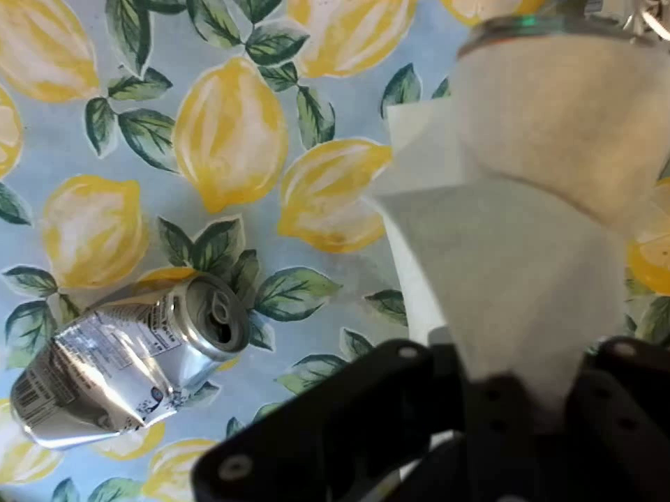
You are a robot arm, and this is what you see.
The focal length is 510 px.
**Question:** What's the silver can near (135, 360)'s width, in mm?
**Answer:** I'd estimate 86 millimeters.

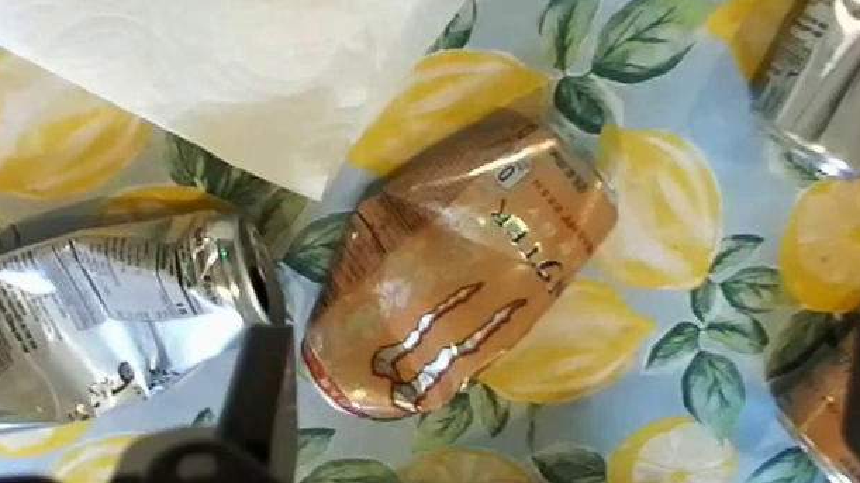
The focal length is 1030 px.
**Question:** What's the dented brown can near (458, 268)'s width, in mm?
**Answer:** I'd estimate 89 millimeters.

